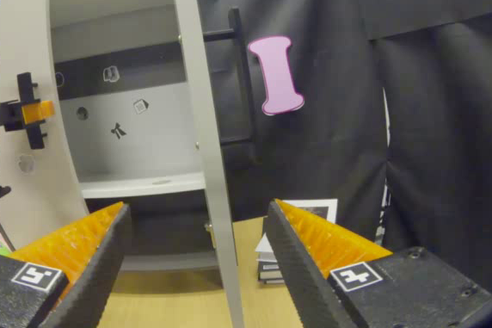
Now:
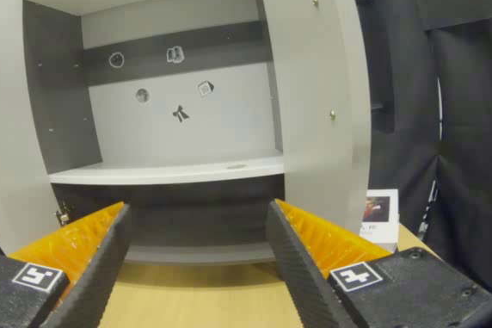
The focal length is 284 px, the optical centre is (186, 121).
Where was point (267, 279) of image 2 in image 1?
[206, 286]
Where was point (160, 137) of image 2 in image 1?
[99, 153]
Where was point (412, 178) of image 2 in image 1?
[361, 185]
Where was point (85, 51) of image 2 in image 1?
hidden
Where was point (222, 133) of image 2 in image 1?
[158, 148]
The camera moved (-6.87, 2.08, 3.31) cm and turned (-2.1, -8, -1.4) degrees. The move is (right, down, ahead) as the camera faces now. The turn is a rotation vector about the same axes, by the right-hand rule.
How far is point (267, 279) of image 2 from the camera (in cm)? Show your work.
Same point in image 1: (206, 286)
Lens distortion: too large to triangulate
Estimated depth ≈ 56.1 cm
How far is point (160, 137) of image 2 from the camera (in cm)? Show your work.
Same point in image 1: (99, 153)
Lens distortion: too large to triangulate
Estimated depth ≈ 80.3 cm
